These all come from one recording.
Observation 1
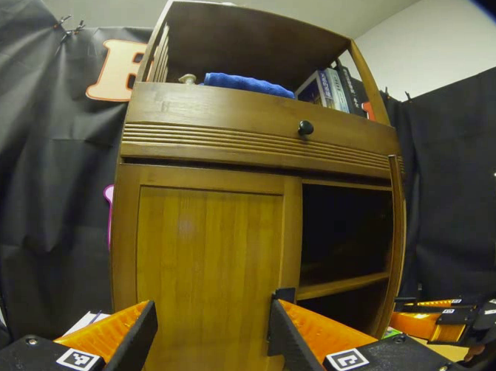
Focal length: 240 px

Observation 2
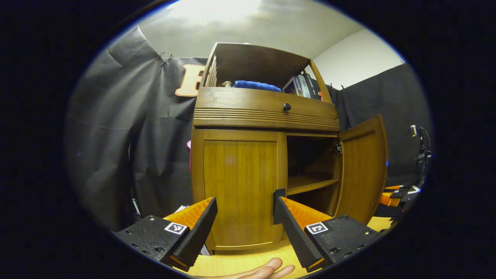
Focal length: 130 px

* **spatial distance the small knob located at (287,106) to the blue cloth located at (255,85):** 14 centimeters.
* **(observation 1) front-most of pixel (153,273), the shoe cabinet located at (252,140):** Pixel (153,273).
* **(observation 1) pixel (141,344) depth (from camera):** 9 centimeters.
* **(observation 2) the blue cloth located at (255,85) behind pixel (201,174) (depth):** 11 centimeters.
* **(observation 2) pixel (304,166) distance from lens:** 64 centimeters.
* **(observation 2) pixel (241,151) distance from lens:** 32 centimeters.
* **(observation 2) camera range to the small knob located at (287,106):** 35 centimeters.
